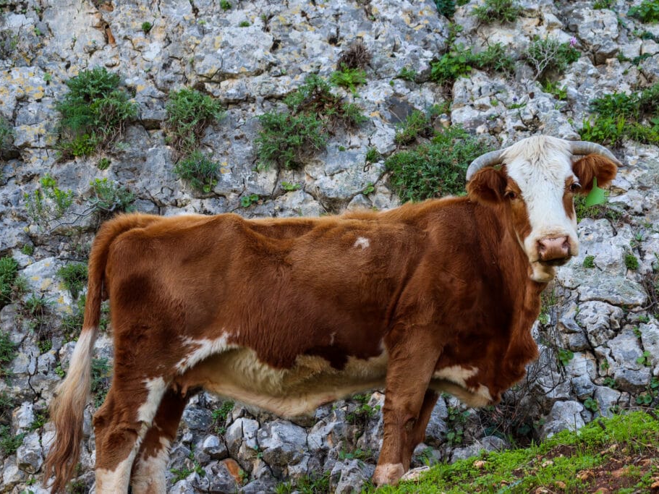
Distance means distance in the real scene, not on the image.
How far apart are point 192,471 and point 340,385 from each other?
101 inches

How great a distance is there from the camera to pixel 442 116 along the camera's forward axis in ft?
39.1

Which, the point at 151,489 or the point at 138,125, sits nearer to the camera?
the point at 151,489

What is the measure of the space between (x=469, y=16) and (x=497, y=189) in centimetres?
737

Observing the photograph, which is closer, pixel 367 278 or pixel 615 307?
pixel 367 278

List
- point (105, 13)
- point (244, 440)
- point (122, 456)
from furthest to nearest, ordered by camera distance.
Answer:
1. point (105, 13)
2. point (244, 440)
3. point (122, 456)

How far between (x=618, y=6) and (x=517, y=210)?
8748mm

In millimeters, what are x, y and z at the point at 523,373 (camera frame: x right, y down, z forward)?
(2093, 1367, 7141)

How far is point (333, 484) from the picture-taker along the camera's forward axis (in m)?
7.86

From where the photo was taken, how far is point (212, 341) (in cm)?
693

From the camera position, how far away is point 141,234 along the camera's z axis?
23.9 ft

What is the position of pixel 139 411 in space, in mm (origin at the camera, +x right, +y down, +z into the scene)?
(-1946, 1687, 6750)

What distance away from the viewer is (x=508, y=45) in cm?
1267

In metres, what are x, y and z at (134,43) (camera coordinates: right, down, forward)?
(-3.75, -3.91, 12.66)

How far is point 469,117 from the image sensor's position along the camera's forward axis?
11.8 metres

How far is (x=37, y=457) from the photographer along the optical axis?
8.78 meters

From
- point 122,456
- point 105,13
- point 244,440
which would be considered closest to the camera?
point 122,456

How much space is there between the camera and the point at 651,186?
10.5m

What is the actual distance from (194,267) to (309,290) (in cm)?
126

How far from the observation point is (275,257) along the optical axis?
285 inches

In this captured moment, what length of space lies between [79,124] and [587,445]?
9528 mm

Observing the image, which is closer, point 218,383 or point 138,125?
point 218,383

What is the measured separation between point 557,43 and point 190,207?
748 centimetres
